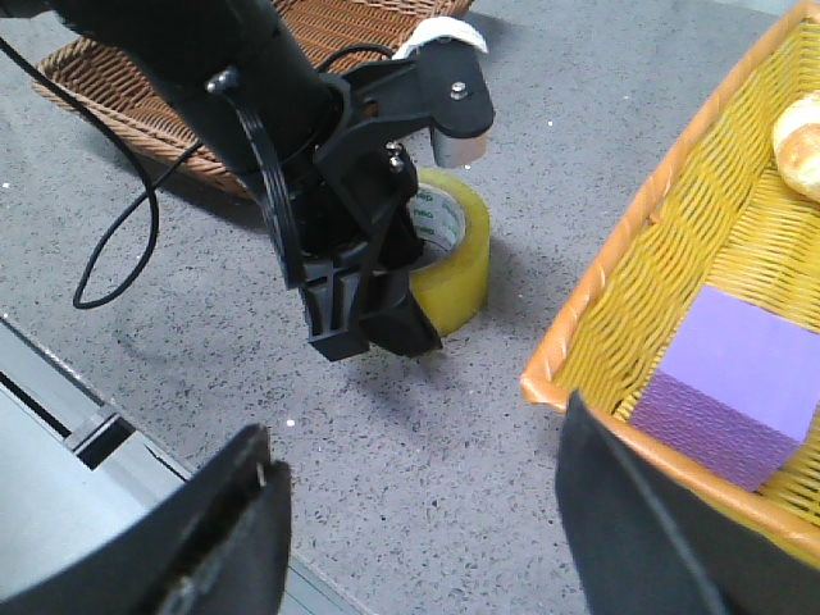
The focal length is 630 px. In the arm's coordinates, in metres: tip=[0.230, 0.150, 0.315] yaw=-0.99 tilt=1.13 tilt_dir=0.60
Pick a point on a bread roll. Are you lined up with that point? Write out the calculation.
Bread roll: pixel (796, 135)
Where the gripper would land if lowered straight down: below the image
Error right in the image: about 0.237 m
Error up in the image: about 0.292 m
Image right, in the arm's axes = (cos(yaw), sin(yaw)) = (cos(-0.99), sin(-0.99)) = (0.549, -0.836)
Image up, in the arm's axes = (-sin(yaw), cos(yaw)) = (0.836, 0.549)
Move = error right * image right + error up * image up = 0.237 * (0.549, -0.836) + 0.292 * (0.836, 0.549) = (0.374, -0.038) m
New position = tip + move = (0.230, 0.150) + (0.374, -0.038) = (0.604, 0.112) m
Distance to move = sqrt(0.374^2 + (-0.038)^2) = 0.376 m
Lined up (within 0.02 m)? 0.376 >= 0.02, so no
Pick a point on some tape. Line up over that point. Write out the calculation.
Tape: pixel (451, 218)
Where the gripper would land if lowered straight down: below the image
Error right in the image: about 0.016 m
Error up in the image: about 0.252 m
Image right, in the arm's axes = (cos(yaw), sin(yaw)) = (cos(-0.99), sin(-0.99)) = (0.549, -0.836)
Image up, in the arm's axes = (-sin(yaw), cos(yaw)) = (0.836, 0.549)
Move = error right * image right + error up * image up = 0.016 * (0.549, -0.836) + 0.252 * (0.836, 0.549) = (0.219, 0.125) m
New position = tip + move = (0.230, 0.150) + (0.219, 0.125) = (0.449, 0.275) m
Distance to move = sqrt(0.219^2 + 0.125^2) = 0.252 m
Lined up before moving (within 0.02 m)? 0.252 >= 0.02, so no
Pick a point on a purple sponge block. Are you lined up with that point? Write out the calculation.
Purple sponge block: pixel (730, 397)
Where the gripper would land if lowered straight down: below the image
Error right in the image: about 0.121 m
Error up in the image: about 0.091 m
Image right, in the arm's axes = (cos(yaw), sin(yaw)) = (cos(-0.99), sin(-0.99)) = (0.549, -0.836)
Image up, in the arm's axes = (-sin(yaw), cos(yaw)) = (0.836, 0.549)
Move = error right * image right + error up * image up = 0.121 * (0.549, -0.836) + 0.091 * (0.836, 0.549) = (0.143, -0.051) m
New position = tip + move = (0.230, 0.150) + (0.143, -0.051) = (0.373, 0.099) m
Distance to move = sqrt(0.143^2 + (-0.051)^2) = 0.152 m
Lined up (within 0.02 m)? 0.152 >= 0.02, so no
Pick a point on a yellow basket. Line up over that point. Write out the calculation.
Yellow basket: pixel (713, 218)
Where the gripper would land if lowered straight down: below the image
Error right in the image: about 0.178 m
Error up in the image: about 0.250 m
Image right, in the arm's axes = (cos(yaw), sin(yaw)) = (cos(-0.99), sin(-0.99)) = (0.549, -0.836)
Image up, in the arm's axes = (-sin(yaw), cos(yaw)) = (0.836, 0.549)
Move = error right * image right + error up * image up = 0.178 * (0.549, -0.836) + 0.250 * (0.836, 0.549) = (0.307, -0.012) m
New position = tip + move = (0.230, 0.150) + (0.307, -0.012) = (0.537, 0.138) m
Distance to move = sqrt(0.307^2 + (-0.012)^2) = 0.307 m
Lined up before moving (within 0.02 m)? 0.307 >= 0.02, so no
